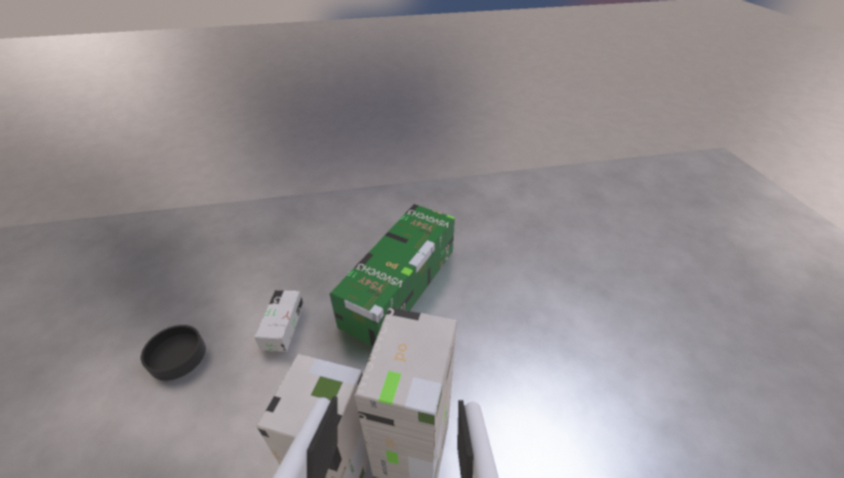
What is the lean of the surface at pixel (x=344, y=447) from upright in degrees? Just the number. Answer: 0
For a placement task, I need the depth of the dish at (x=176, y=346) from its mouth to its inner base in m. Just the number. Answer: 0.013
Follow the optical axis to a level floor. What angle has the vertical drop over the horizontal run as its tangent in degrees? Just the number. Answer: 42
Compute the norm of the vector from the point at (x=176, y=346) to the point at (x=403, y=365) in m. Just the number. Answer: 0.312
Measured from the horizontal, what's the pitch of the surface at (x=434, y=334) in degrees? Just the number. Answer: 0
